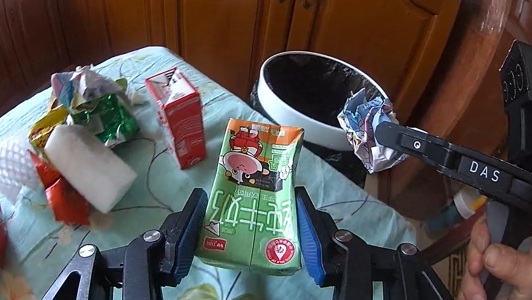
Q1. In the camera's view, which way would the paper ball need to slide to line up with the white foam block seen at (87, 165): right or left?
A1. Left.

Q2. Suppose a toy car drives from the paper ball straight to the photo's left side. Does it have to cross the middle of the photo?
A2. Yes.

